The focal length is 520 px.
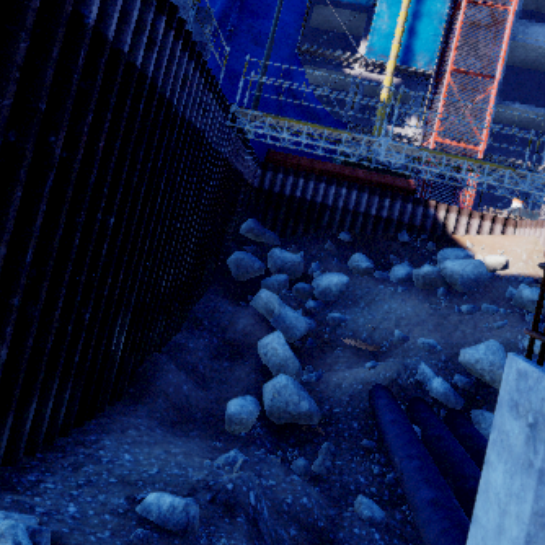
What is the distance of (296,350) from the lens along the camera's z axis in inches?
658

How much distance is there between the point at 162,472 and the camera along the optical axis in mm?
7104

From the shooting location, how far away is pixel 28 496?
5.38 m

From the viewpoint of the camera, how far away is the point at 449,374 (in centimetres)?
1481

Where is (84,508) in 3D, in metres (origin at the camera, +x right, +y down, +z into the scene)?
(-1.91, 2.30, 5.55)

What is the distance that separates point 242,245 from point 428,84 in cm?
1723

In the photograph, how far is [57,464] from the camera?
651 centimetres

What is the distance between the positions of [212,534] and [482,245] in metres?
20.1

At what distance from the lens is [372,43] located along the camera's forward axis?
2926cm

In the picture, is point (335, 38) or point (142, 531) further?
point (335, 38)

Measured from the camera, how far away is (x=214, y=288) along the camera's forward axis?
18.0 meters

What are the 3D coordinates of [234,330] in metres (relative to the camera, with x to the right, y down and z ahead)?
(-1.18, 1.58, 15.75)

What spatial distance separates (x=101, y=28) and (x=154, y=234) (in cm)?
462

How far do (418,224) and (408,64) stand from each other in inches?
440

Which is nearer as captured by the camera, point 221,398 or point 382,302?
point 221,398

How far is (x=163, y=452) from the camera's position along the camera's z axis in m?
7.95

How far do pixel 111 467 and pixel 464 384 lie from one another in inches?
397

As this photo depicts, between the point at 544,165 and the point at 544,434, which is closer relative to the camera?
the point at 544,434

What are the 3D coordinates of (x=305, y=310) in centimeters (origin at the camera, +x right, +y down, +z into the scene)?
(110, 119, 1878)

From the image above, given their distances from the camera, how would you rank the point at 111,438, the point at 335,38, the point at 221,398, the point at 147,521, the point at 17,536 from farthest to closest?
the point at 335,38
the point at 221,398
the point at 111,438
the point at 147,521
the point at 17,536

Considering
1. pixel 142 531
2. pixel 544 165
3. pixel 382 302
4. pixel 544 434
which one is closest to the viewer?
pixel 544 434

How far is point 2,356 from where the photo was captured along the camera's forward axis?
501 cm

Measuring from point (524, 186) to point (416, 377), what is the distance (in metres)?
5.48
